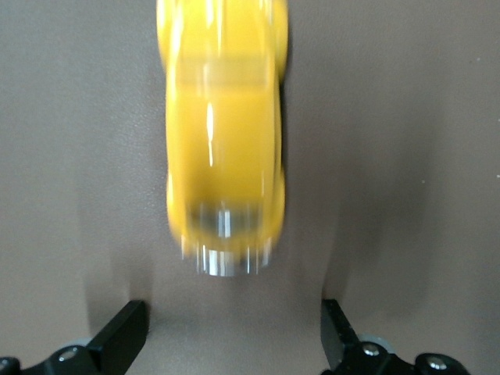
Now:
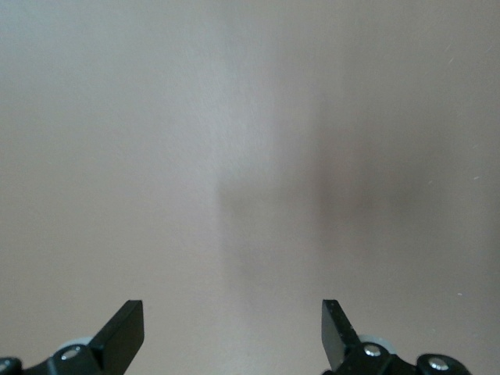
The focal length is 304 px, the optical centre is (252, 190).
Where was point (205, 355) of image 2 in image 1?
out of view
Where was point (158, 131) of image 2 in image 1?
out of view
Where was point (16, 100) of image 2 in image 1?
out of view
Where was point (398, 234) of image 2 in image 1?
[364, 274]
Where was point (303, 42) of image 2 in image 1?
out of view
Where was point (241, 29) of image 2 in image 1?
out of view
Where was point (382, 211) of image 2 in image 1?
[337, 231]
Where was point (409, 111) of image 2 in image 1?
[389, 46]
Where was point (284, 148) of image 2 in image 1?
[155, 105]
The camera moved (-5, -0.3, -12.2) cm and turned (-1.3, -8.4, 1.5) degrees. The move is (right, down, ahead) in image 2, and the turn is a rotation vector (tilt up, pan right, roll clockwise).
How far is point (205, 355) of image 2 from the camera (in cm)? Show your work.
In image 1: out of view, so can't triangulate
Depth by eye ~ 29.8 cm
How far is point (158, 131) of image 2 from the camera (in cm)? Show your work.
In image 1: out of view, so can't triangulate
Depth by eye ~ 26.4 cm
